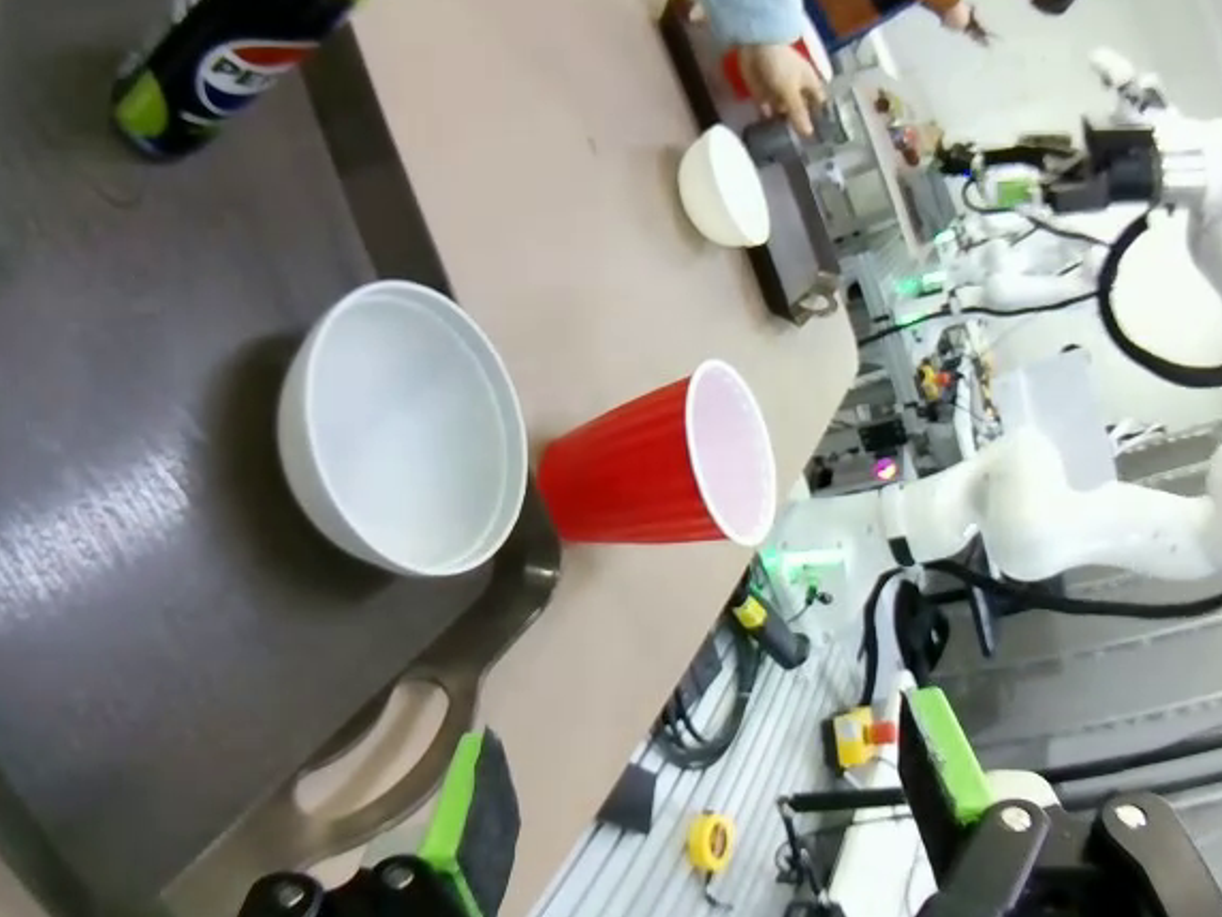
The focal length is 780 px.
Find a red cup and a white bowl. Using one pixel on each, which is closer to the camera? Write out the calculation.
Red cup: at (676, 464), depth ≈ 35.8 cm
White bowl: at (400, 409), depth ≈ 30.9 cm
Depths: 30.9 < 35.8
Answer: white bowl
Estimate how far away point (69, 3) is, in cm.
19.8
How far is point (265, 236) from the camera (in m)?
0.280
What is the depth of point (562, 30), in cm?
54.9
